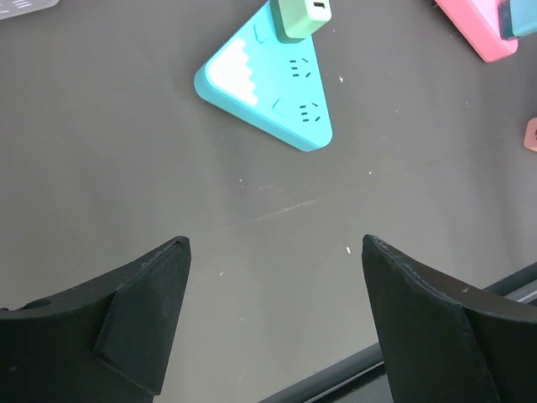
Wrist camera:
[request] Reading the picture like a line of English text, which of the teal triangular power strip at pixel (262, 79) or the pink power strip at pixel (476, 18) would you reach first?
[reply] the teal triangular power strip
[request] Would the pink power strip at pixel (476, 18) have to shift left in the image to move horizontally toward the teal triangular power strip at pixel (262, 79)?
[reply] yes
